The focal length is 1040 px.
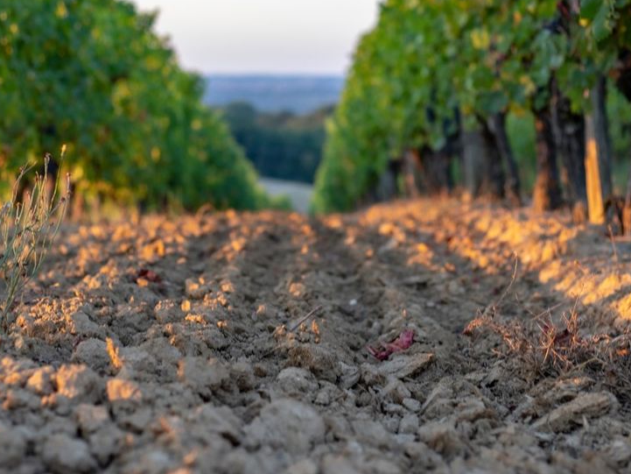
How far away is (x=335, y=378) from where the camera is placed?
4.98 metres

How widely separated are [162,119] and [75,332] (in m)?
19.8

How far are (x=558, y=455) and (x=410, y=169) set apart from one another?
2395 cm

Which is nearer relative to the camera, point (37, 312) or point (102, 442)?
point (102, 442)

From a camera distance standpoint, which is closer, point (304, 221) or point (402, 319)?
point (402, 319)

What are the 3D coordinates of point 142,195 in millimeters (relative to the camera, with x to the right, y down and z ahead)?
(-3962, -942, 23739)

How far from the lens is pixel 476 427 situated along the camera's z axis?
4330 millimetres

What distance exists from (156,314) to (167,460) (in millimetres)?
2554

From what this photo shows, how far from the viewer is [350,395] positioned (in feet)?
15.4

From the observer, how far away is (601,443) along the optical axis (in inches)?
165

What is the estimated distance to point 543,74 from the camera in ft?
32.0

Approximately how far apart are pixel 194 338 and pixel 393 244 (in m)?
6.11

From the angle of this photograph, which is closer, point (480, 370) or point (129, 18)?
point (480, 370)

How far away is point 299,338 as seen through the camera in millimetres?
5418

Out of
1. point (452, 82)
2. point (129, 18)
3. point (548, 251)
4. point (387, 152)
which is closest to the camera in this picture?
point (548, 251)

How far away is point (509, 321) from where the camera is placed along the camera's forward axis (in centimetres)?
588

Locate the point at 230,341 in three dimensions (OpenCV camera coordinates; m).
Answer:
(-0.44, 0.54, 5.41)

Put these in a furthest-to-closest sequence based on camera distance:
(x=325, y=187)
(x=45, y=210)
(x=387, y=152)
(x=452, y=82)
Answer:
1. (x=325, y=187)
2. (x=387, y=152)
3. (x=452, y=82)
4. (x=45, y=210)

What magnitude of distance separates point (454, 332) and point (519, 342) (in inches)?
38.0

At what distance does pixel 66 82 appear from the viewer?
1698cm

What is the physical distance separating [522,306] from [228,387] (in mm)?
3005

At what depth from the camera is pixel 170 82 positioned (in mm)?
29142

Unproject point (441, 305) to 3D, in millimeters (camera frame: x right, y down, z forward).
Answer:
(865, 467, 7230)
